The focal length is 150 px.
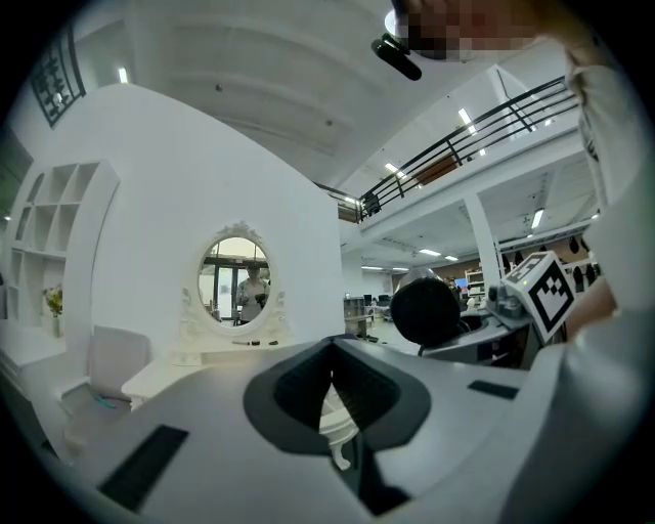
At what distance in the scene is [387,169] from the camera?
14.620 ft

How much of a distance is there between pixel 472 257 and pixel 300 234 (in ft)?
21.822

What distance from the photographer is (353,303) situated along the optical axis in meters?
4.303

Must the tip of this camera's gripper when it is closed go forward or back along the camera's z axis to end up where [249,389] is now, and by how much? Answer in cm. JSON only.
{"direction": "back", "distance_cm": 6.2}

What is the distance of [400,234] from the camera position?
342.7cm

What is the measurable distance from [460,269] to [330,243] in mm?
6167

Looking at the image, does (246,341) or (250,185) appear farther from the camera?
(250,185)

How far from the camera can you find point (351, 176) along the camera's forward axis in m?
4.801

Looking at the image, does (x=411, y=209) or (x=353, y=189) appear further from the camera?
(x=353, y=189)

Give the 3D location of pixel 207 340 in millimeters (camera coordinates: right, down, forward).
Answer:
(-657, 430, 655)

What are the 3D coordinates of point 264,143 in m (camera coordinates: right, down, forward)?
(-1.899, -3.458, 3.731)

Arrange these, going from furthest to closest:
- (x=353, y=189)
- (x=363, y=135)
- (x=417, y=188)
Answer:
(x=353, y=189) > (x=363, y=135) > (x=417, y=188)

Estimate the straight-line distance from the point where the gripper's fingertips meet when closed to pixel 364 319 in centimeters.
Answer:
457.4

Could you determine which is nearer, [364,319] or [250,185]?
[250,185]

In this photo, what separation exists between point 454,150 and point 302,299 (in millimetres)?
3074

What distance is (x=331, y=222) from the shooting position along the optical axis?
1290 millimetres

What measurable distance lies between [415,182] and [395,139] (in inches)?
77.06

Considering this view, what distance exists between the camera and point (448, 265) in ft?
17.111

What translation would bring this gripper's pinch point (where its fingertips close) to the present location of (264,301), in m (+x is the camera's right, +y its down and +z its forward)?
(-0.402, 0.196, 0.781)

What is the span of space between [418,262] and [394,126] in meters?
4.558

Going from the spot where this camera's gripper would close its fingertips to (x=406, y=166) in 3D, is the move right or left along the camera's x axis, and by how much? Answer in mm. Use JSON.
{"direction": "right", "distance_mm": 1589}

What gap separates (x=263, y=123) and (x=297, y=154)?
1.346m

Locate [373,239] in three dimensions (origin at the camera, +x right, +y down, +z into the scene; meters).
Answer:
(0.992, -0.471, 3.396)

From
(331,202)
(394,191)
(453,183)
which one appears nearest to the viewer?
(331,202)

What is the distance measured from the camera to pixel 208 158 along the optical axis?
32.07 inches

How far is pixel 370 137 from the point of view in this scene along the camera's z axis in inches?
137.53

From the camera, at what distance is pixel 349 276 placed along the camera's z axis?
14.389 feet
